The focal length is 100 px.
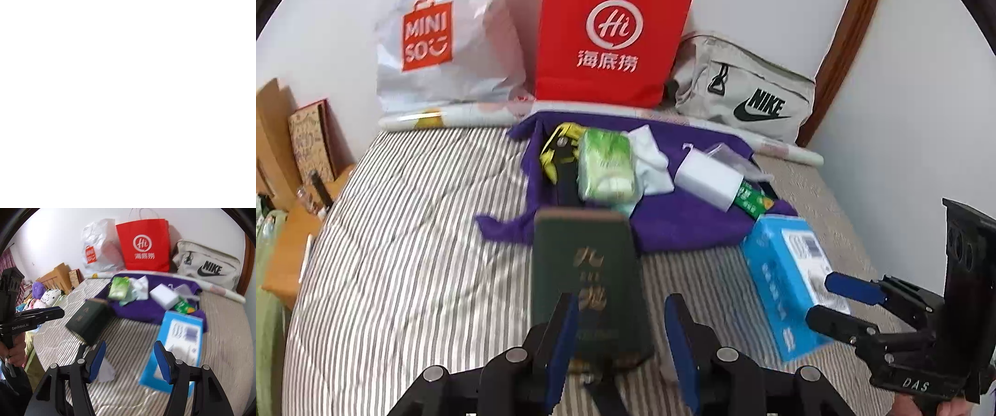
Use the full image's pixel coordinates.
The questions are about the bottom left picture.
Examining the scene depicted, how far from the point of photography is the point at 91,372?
6.5 centimetres

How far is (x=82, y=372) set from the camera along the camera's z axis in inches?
2.46

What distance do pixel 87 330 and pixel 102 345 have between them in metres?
0.135

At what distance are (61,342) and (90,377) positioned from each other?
295 mm

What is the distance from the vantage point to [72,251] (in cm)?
61.5

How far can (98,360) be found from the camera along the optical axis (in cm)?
8.6

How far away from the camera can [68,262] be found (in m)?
0.727

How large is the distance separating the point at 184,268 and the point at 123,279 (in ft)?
0.870

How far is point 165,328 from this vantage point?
17.6cm

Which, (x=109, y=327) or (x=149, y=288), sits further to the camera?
(x=149, y=288)

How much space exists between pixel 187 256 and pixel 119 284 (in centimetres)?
31.5

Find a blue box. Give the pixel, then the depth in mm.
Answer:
[179,341], 153 mm

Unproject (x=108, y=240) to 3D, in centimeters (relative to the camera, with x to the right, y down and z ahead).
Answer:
(-10.9, -37.8, 37.3)

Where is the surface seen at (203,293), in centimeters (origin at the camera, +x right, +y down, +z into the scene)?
(28.8, -9.1, 30.1)

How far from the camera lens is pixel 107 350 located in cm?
23.2

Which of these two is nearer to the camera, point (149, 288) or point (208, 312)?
point (208, 312)

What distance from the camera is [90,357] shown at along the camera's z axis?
8.0cm

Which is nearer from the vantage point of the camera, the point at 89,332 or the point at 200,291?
the point at 89,332
